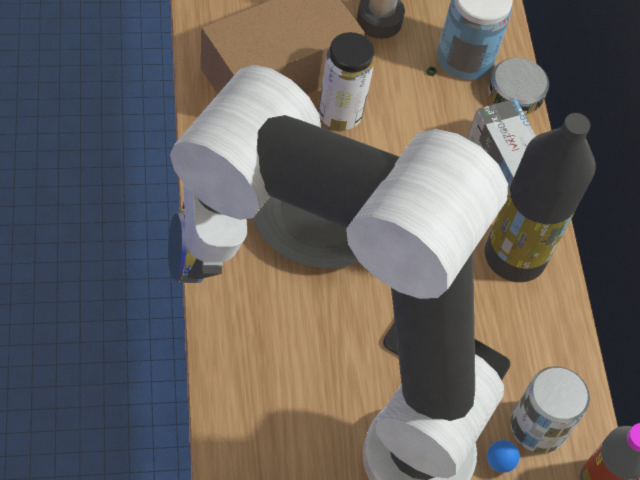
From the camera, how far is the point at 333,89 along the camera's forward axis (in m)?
1.72

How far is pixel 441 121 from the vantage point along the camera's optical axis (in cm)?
182.2

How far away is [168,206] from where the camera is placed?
2.79 metres

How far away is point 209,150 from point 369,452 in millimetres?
510

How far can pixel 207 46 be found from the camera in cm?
175.7

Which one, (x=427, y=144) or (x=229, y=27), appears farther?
(x=229, y=27)

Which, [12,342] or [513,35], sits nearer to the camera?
[513,35]

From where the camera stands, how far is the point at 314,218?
1713 millimetres

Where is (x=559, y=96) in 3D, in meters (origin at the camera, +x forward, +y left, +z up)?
(2.536, -0.486, 0.291)

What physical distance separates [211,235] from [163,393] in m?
1.30

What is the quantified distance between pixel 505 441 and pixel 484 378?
181 mm

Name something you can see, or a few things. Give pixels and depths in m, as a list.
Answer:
- can (549,409): 1.487 m
- ball (503,456): 1.529 m

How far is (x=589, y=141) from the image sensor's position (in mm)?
2370

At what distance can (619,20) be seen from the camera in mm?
2198

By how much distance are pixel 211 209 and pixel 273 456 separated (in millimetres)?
373

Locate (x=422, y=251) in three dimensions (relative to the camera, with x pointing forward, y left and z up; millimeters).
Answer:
(1077, -88, -10)

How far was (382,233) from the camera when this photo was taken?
1092 millimetres

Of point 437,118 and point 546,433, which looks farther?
point 437,118
